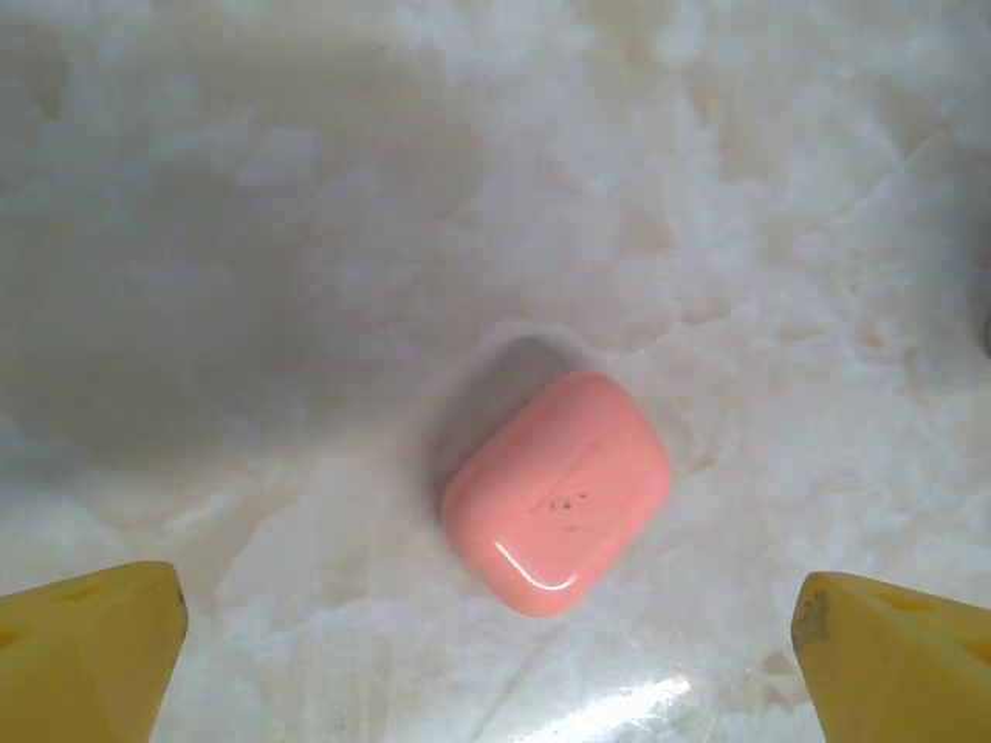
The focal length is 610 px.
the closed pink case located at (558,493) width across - 5.8 cm
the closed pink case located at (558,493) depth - 14.5 cm
